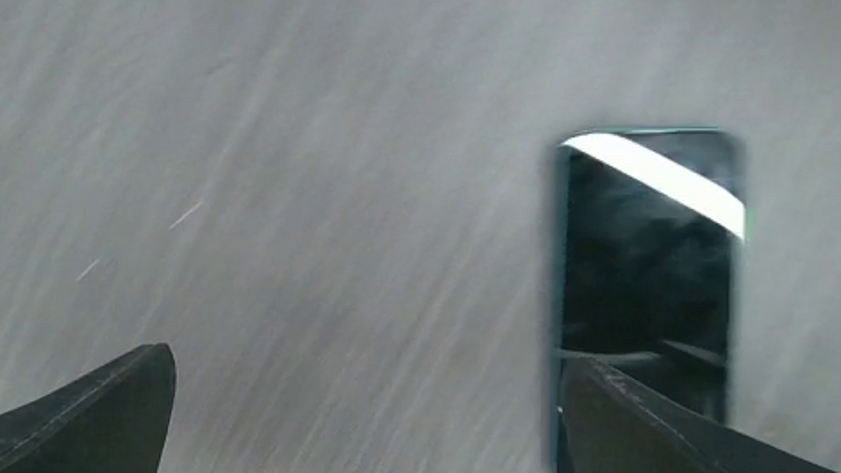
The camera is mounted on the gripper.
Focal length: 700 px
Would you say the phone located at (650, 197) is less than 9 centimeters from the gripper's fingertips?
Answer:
no
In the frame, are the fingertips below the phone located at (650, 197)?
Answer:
yes
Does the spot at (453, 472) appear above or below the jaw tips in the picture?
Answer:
below
